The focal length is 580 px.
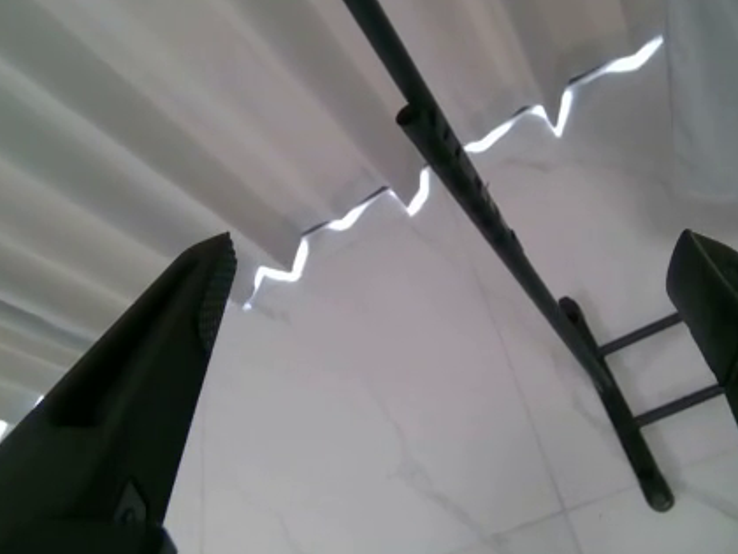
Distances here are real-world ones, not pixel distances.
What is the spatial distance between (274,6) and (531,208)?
2.247 ft

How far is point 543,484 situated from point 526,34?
2.981 ft

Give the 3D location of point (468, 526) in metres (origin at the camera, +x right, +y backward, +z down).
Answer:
(0.180, -1.030, 0.450)

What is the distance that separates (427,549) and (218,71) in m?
1.013

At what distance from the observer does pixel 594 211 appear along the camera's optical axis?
47.17 inches

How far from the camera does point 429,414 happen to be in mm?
1177

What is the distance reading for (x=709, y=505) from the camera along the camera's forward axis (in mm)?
851

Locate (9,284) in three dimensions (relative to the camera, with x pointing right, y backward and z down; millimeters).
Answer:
(-840, -1388, 16)

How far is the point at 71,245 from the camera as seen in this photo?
1357 mm

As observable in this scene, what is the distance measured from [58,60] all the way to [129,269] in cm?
53.1

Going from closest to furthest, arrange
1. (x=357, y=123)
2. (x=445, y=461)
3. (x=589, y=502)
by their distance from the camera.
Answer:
(x=589, y=502)
(x=445, y=461)
(x=357, y=123)

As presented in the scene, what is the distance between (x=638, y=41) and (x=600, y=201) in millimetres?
421

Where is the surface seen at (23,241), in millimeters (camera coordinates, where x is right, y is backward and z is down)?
(-769, -1319, -79)

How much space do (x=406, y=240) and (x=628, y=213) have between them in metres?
0.526

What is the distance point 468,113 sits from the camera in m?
1.371

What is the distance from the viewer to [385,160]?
4.540 feet

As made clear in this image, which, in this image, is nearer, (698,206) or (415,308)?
(698,206)

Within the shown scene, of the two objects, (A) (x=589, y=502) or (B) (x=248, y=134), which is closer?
(A) (x=589, y=502)

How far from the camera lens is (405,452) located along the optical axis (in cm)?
116.2

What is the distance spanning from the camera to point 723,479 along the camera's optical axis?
0.858 metres

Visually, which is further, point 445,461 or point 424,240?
point 424,240

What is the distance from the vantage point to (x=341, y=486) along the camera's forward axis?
120.0 centimetres

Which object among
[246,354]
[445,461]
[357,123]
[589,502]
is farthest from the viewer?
[246,354]
